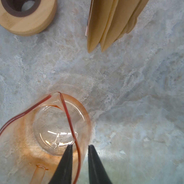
(1) Estimate the distance that separates the point at <123, 58> and the point at <87, 169>. In m, please. A rough figure will do.
Solution: 0.18 meters
(2) For this image, determine the depth of the point at <54, 42>. In m, please. A rough figure will do.
Solution: 0.17 meters
(3) The point at <87, 176>: less than 0.07 meters from camera? (yes/no)
Solution: No
